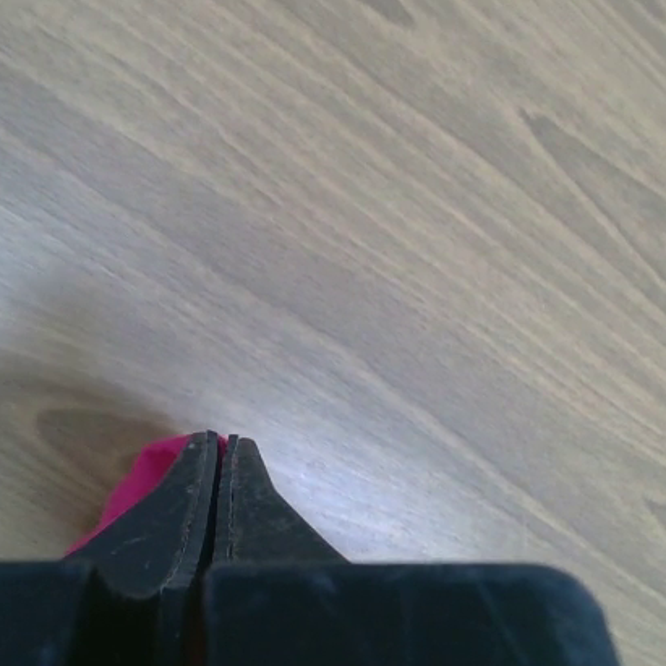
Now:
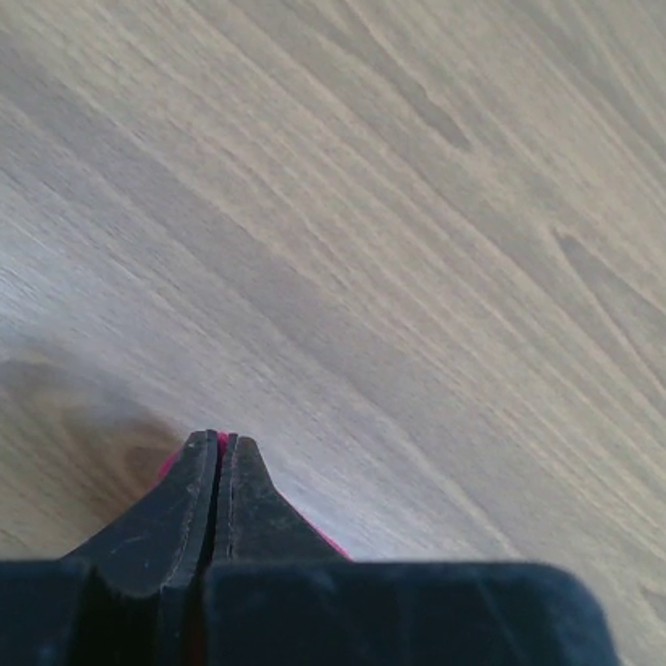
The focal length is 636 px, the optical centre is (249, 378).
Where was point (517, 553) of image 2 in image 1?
[505, 482]
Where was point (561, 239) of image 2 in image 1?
[532, 120]
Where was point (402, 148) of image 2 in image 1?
[329, 31]
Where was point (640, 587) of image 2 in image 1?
[647, 501]
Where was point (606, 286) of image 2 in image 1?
[589, 170]
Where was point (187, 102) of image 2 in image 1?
[58, 4]
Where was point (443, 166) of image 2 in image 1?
[381, 48]
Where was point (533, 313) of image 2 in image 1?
[504, 211]
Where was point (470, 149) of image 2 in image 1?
[413, 25]
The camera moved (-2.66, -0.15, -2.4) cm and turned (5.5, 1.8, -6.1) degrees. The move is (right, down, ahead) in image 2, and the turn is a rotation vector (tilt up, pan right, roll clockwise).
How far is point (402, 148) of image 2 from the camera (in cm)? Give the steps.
Same point in image 1: (329, 31)
Lens distortion: small
Corrected for the turn = (329, 31) rotated by (-5.5, -1.8, 6.1) degrees = (337, 116)
Parallax in x = 337 - 402 = -65 px
Pixels from centre = 337 - 249 = 88 px
Depth = (focal length × move right - pixels from centre × move ahead) / parallax = (636 × (-2.66) - 88 × (-2.4)) / (-65) = (-1691.76 - (-211.2)) / (-65) = -1480.56 / (-65) = 22.8 cm
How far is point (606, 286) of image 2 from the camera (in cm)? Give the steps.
Same point in image 1: (589, 170)
Lens distortion: small
Corrected for the turn = (589, 170) rotated by (-5.5, -1.8, 6.1) degrees = (572, 273)
Parallax in x = 572 - 606 = -34 px
Pixels from centre = 572 - 249 = 323 px
Depth = (focal length × move right - pixels from centre × move ahead) / parallax = (636 × (-2.66) - 323 × (-2.4)) / (-34) = (-1691.76 - (-775.2)) / (-34) = -916.56 / (-34) = 27.0 cm
